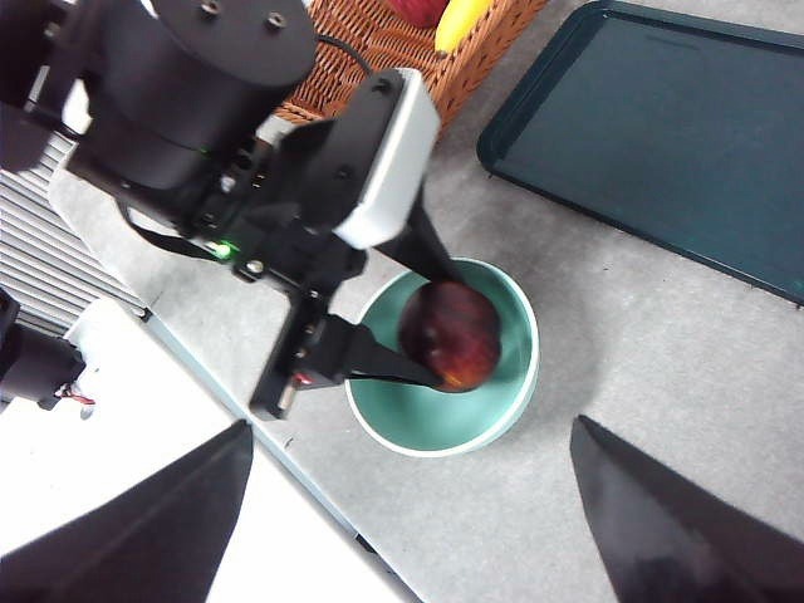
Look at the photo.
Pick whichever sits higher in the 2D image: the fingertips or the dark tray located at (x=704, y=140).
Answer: The dark tray located at (x=704, y=140).
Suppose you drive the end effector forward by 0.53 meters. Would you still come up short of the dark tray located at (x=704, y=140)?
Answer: No.
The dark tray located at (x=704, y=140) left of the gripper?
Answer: No.
